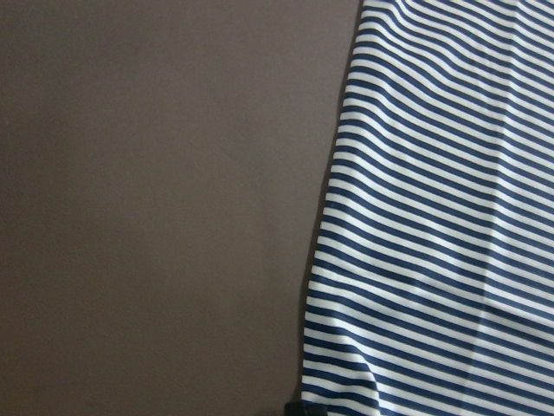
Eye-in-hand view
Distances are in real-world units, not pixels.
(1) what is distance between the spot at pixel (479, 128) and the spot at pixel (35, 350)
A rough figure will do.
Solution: 0.21 m.
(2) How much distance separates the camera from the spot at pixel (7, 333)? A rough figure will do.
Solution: 0.15 m.
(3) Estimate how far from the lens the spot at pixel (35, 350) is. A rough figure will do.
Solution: 0.15 m.
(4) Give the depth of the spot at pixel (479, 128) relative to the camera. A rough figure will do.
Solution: 0.20 m.
